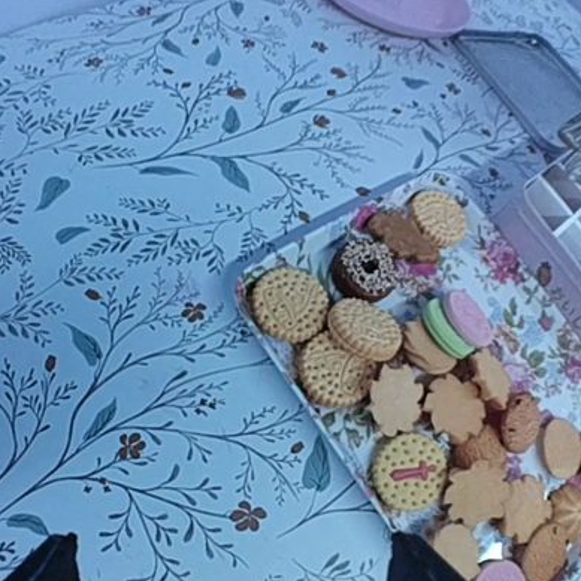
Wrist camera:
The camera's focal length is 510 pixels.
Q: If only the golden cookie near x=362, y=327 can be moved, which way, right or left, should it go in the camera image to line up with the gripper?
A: left
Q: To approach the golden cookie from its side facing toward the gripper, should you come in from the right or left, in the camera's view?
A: left
